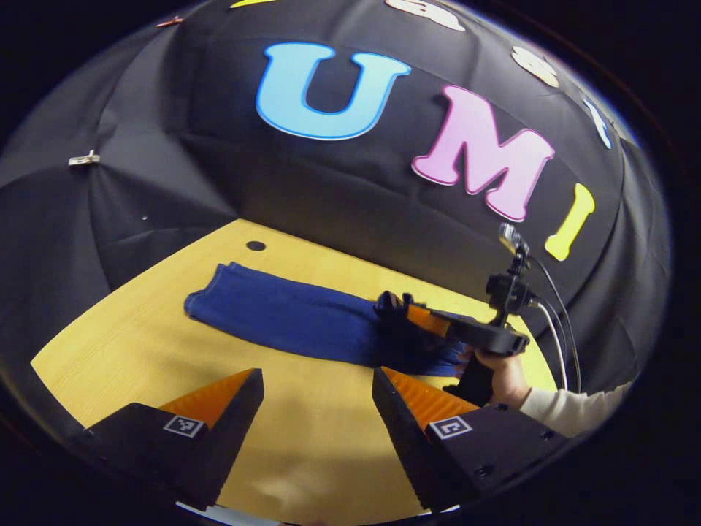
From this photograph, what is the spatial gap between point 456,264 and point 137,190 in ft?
3.186

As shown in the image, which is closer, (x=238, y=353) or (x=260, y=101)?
(x=238, y=353)

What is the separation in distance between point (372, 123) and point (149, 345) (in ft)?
2.010

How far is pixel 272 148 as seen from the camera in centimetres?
47.6

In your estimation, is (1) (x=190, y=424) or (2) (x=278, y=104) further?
(2) (x=278, y=104)

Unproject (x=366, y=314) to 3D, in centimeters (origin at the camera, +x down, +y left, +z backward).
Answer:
(12.1, -3.4, -47.6)

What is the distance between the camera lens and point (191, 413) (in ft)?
0.216

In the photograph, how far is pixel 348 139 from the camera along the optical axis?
447mm

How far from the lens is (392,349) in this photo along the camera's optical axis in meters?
0.404

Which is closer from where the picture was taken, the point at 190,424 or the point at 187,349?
the point at 190,424

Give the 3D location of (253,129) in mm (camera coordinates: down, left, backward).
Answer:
(-368, 218, -439)

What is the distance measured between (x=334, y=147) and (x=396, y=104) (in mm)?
184

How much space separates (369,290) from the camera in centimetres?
57.9

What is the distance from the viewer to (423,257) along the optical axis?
65.7 cm

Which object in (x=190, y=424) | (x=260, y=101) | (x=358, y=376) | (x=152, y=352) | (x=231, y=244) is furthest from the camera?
(x=231, y=244)

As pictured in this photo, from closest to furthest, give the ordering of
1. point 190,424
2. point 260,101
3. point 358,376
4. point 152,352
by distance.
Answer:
point 190,424
point 152,352
point 358,376
point 260,101

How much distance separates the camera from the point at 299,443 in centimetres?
19.3

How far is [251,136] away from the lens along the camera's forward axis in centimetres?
45.2

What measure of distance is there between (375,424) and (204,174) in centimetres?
77.2

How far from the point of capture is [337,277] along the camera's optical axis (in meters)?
0.584

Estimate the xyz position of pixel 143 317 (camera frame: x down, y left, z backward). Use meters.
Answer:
(0.097, 0.321, -0.250)

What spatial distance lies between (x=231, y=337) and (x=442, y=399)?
31.4cm

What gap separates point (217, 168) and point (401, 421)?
705 mm
